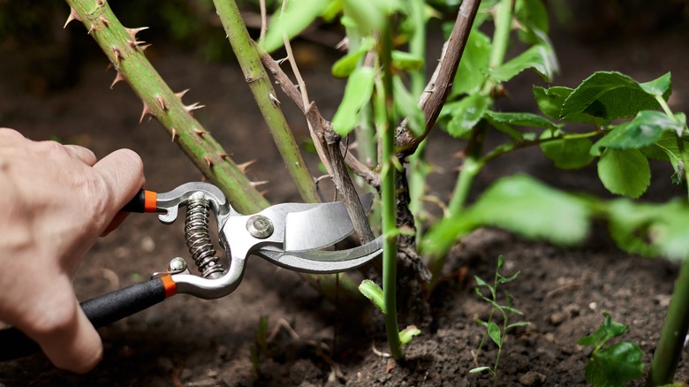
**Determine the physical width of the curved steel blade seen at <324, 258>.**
1.0 cm

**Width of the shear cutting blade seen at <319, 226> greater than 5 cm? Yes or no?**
no

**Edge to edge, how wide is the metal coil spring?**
1.1 cm

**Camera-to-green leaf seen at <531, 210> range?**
27.3 cm

